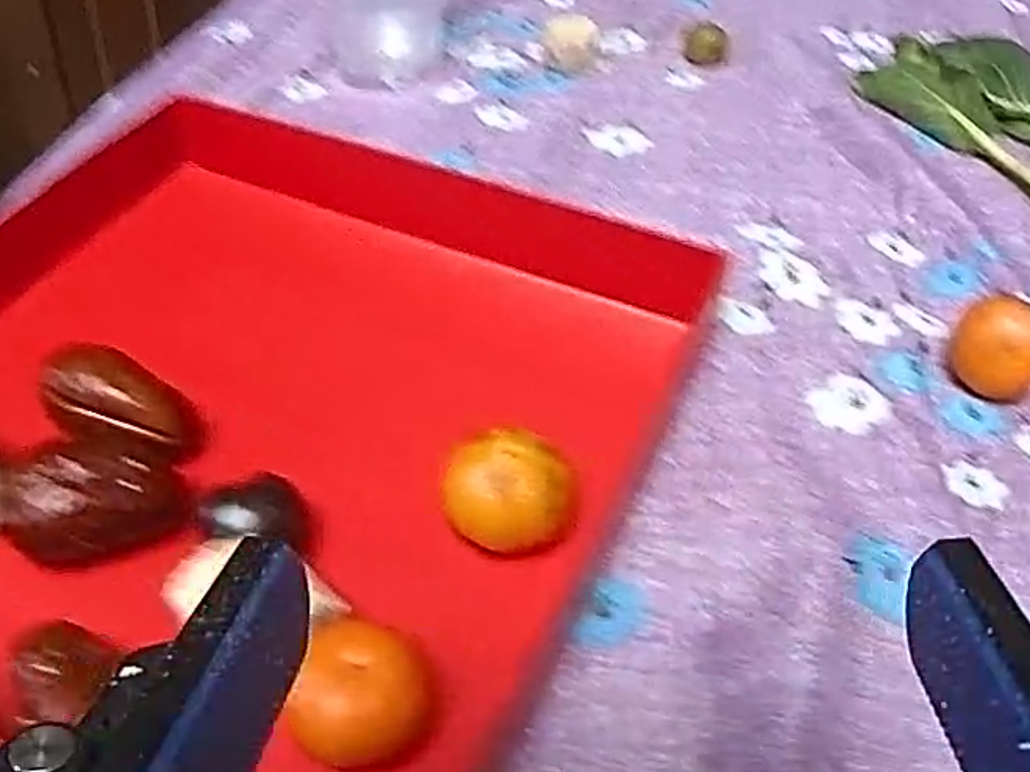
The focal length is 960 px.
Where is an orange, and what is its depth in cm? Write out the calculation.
Pixel: (504, 491)
Edges: (443, 490), (575, 490)
Span in the image = 575 - 443 = 132 px
Actual span ≈ 3.4 cm
Distance = focal length · actual span / span in the image = 960 · 3.4 / 132 = 24.7 cm
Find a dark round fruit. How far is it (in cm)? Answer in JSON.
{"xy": [261, 505], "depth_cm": 22.8}
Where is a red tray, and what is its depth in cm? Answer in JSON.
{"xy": [347, 307], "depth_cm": 31.9}
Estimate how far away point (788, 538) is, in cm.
25.7
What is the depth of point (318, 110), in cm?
43.8
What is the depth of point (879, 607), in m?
0.24
